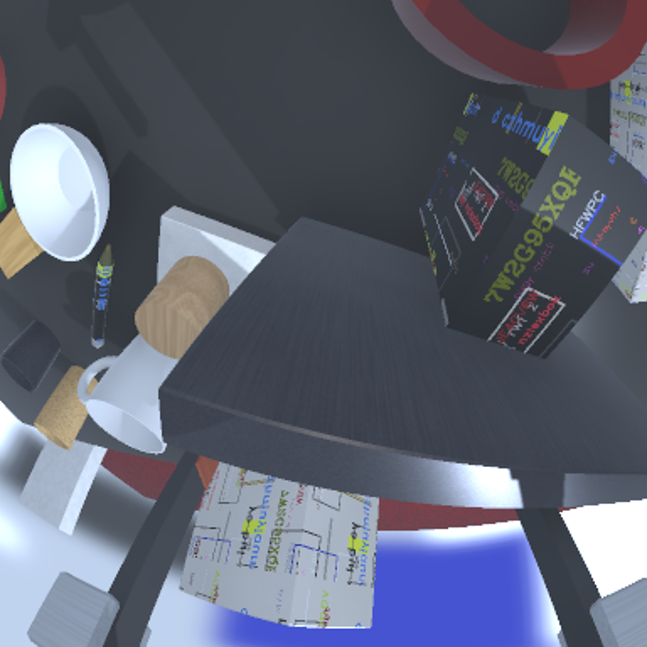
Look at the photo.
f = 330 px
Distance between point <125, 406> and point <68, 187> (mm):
160
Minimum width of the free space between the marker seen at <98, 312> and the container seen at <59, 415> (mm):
94
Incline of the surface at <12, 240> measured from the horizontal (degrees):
0
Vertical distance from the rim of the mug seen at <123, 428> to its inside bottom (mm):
79
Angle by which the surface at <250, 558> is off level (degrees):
90
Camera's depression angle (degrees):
48
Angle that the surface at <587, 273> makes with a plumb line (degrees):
90
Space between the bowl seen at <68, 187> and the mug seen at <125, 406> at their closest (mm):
86
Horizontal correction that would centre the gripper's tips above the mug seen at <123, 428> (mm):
206
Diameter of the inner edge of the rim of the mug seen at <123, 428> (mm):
70
